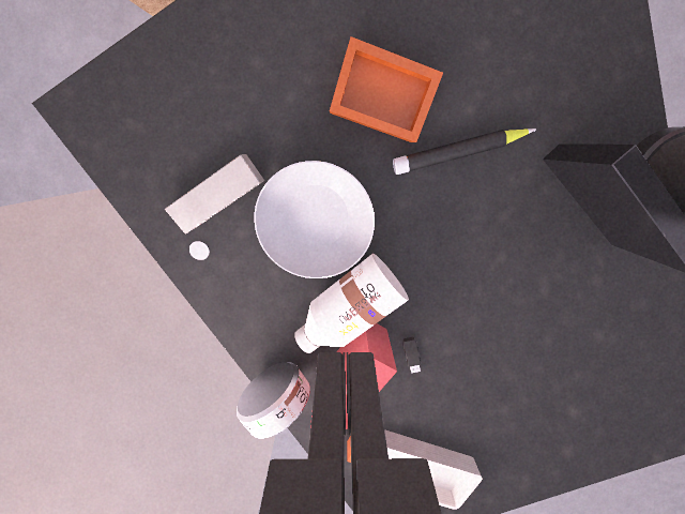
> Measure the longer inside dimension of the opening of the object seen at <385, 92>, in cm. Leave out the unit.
7.2
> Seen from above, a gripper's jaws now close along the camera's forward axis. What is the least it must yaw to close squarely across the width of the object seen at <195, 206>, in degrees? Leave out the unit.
32
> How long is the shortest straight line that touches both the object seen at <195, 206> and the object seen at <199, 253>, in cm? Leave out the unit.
1.4
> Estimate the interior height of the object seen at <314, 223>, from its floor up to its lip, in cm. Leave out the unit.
3.1
